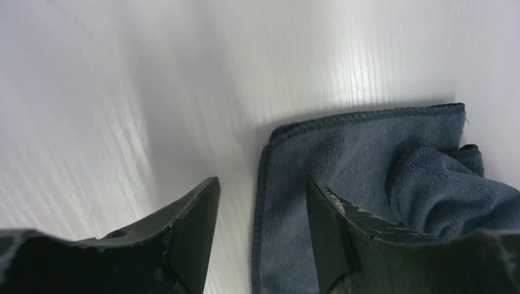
**How far ahead of the fingertips, in the direction they point, is the towel @ [341, 147]? Answer in a sentence.**
Along the tool axis, the towel @ [341, 147] sits beyond the tool tip by 18 mm.

**Align with the towel @ [341, 147]: left or right? Answer in a sentence.**
Relative to the end effector, the towel @ [341, 147] falls on the right.

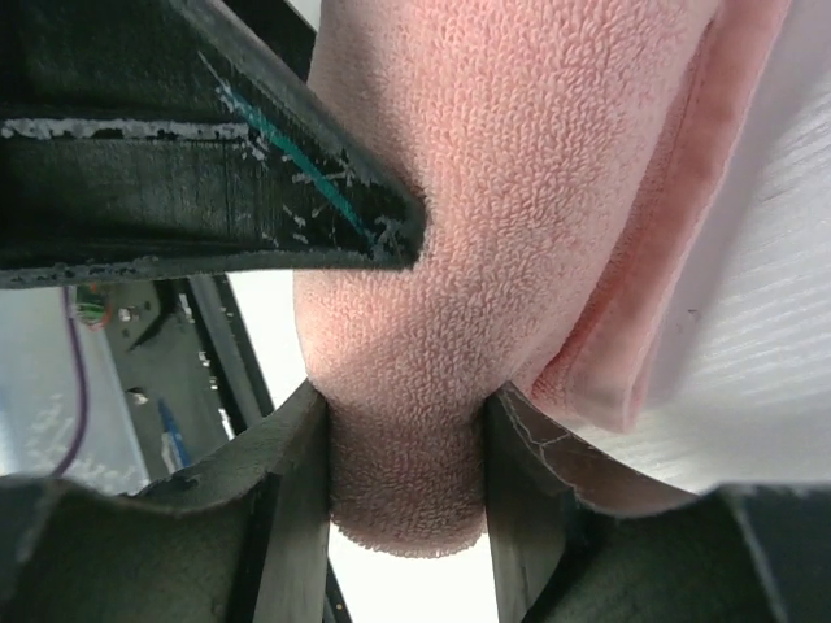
**Align with the pink terry cloth towel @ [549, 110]: left or right? Answer in a sentence.**
Relative to the end effector, the pink terry cloth towel falls on the right.

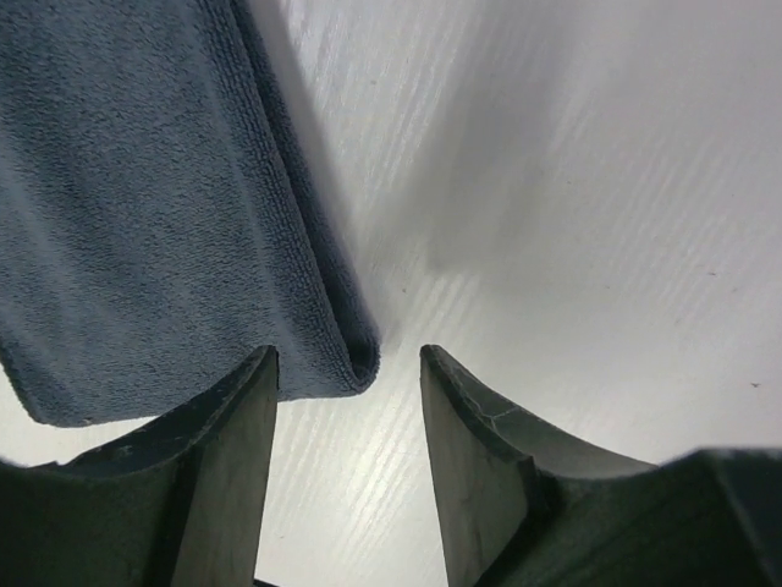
**Align with the towel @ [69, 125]: left or right? Answer in a sentence.**
Relative to the end effector, the towel falls on the left.

